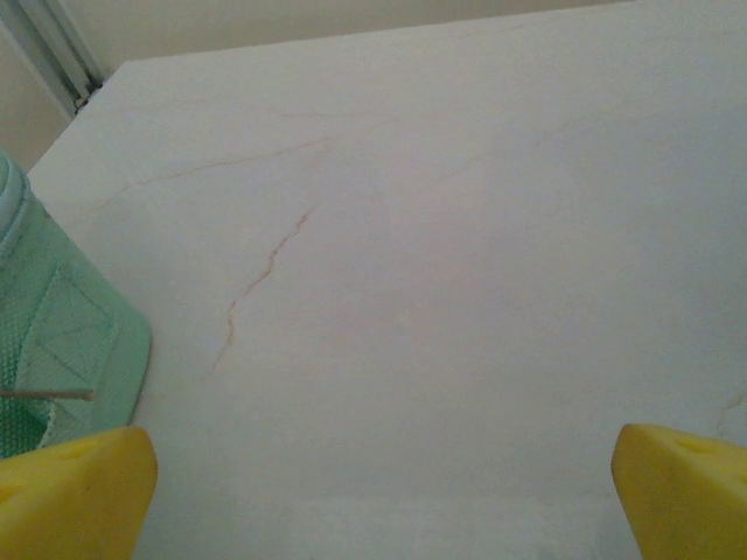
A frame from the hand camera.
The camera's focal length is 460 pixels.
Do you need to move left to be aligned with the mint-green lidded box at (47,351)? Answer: Yes
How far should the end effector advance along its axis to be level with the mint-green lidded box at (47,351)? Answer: 3.3cm ahead.
